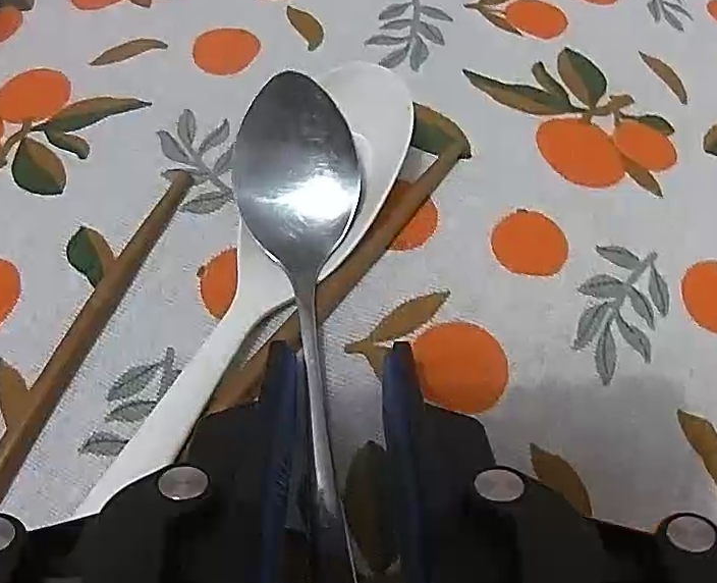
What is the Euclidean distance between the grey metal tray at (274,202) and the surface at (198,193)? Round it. This image doesn't seem to have a grey metal tray in it.
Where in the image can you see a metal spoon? (297,165)
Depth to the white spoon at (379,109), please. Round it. Roughly 15 centimeters
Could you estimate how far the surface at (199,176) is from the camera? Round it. Roughly 16 centimeters
